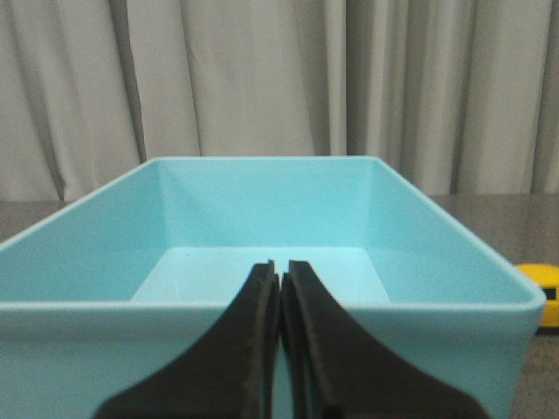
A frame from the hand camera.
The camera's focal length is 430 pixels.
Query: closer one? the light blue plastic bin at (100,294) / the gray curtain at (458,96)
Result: light blue plastic bin
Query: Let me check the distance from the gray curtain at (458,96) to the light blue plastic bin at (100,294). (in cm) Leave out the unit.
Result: 62.7
